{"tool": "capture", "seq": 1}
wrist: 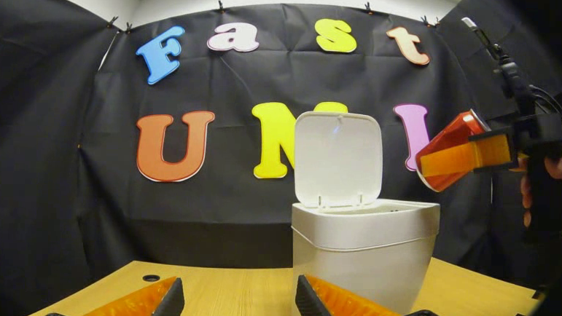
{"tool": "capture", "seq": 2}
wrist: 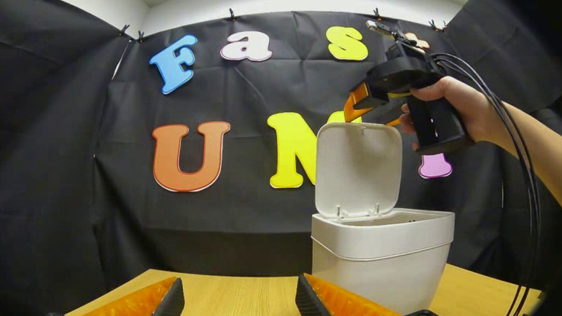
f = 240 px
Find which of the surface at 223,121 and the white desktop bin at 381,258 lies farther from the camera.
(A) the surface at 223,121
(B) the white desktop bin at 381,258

(A)

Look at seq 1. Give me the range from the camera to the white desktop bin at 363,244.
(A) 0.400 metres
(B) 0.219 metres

(B)

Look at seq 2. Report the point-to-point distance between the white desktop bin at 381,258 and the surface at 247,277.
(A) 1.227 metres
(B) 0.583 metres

(B)

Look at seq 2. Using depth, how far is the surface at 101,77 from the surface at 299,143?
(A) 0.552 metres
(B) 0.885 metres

(B)

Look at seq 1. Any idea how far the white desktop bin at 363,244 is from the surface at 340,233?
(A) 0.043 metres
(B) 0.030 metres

(B)

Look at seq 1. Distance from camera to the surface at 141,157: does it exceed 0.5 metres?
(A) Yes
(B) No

(A)

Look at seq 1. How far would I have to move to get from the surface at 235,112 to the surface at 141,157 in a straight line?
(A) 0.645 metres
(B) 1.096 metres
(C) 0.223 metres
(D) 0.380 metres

(D)

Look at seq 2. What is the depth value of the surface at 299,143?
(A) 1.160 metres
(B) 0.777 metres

(B)

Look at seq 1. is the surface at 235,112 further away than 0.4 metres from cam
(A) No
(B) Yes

(B)

